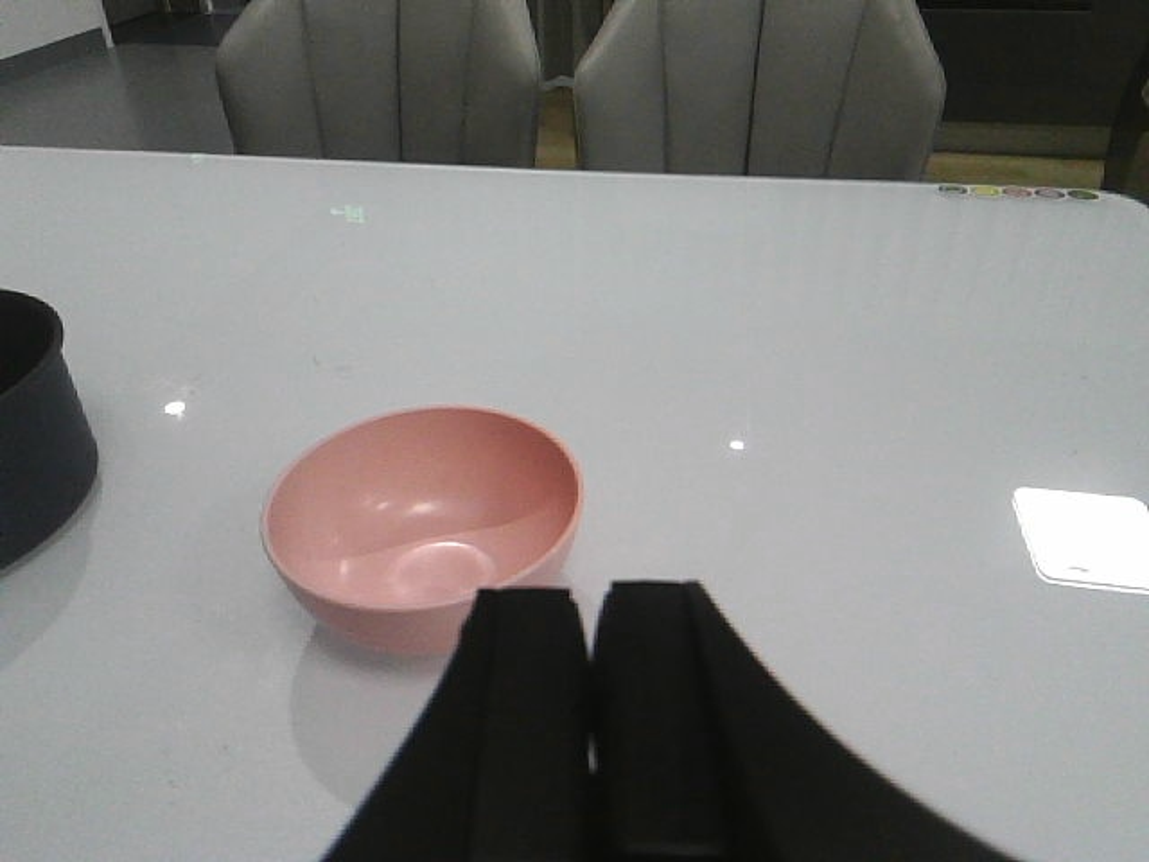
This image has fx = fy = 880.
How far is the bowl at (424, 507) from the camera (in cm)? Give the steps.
True size: about 13.1 cm
Edges: (301, 602), (548, 435)
Size in the image = sqrt((548 - 301)^2 + (602 - 435)^2) = 298 px
Depth = focal length * true size / size in the image = 880 * 13.1 / 298 = 38.7 cm
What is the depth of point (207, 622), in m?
0.40
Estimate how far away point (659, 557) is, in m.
0.43
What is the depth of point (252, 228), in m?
0.77
